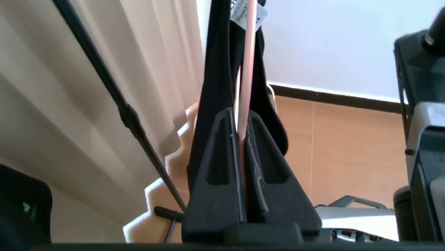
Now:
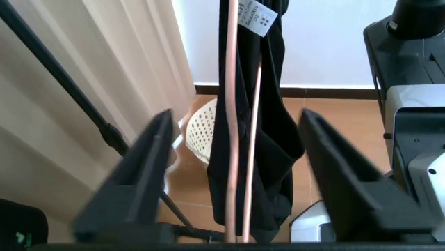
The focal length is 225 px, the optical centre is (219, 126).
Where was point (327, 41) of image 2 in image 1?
[346, 47]
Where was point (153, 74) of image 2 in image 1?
[168, 60]
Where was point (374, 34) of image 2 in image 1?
[406, 46]
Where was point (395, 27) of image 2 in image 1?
[431, 42]
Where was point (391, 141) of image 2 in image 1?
[413, 158]
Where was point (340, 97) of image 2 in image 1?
[350, 105]
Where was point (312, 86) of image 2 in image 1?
[324, 91]
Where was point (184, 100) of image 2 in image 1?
[195, 90]
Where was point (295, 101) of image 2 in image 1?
[304, 104]
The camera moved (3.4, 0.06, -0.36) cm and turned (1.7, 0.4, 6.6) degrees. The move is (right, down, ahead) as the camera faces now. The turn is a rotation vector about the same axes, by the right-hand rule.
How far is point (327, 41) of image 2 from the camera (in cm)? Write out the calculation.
Same point in image 1: (346, 47)
Lens distortion: small
Without the rotation = (346, 47) rotated by (-1.7, -0.4, -6.6) degrees = (333, 41)
Shift in x = 333 − 327 = 6 px, too small to triangulate
Depth by eye ≈ 129.6 cm
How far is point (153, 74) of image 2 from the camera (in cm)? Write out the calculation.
Same point in image 1: (168, 60)
Lens distortion: small
Without the rotation = (168, 60) rotated by (-1.7, -0.4, -6.6) degrees = (160, 73)
Shift in x = 160 − 153 = 7 px, too small to triangulate
Depth by eye ≈ 96.8 cm
